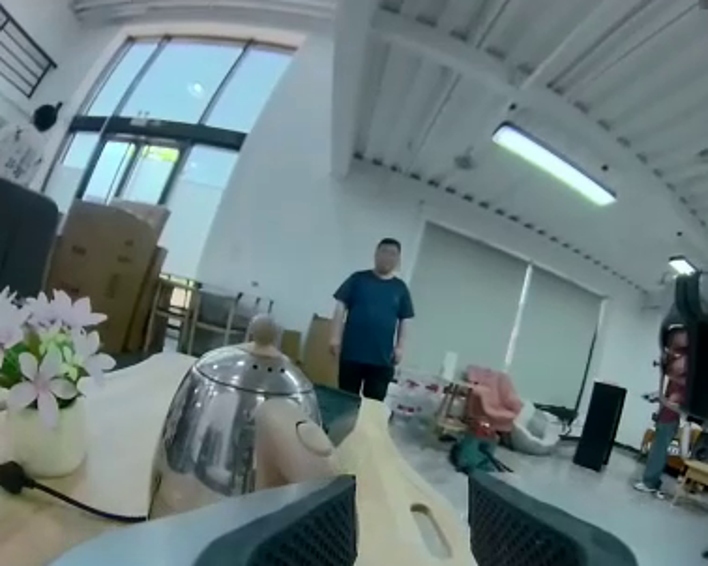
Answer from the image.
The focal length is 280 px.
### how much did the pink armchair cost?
Can't tell the price of the armchair from a photo.

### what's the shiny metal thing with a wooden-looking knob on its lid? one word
kettle

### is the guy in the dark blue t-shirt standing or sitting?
standing

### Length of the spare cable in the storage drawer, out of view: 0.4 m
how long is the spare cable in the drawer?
0.4 m

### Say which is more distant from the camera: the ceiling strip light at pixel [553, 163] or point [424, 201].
Point [424, 201] is deeper.

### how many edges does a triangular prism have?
A triangular prism has nine edges.

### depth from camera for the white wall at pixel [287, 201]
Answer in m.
Roughly 3.45 metres.

